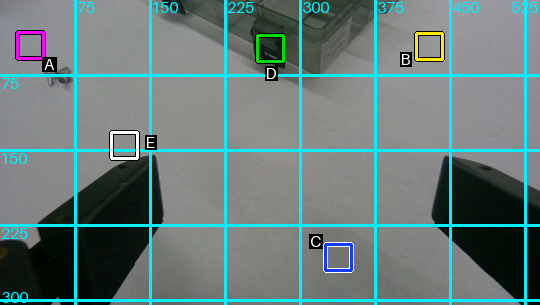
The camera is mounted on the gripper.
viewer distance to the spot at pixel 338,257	5.7 inches
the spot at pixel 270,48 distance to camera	7.6 inches
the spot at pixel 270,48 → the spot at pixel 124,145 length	4.9 inches
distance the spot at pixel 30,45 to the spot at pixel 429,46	14.0 inches
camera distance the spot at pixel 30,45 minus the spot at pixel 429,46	2.5 inches
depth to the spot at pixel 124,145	7.7 inches
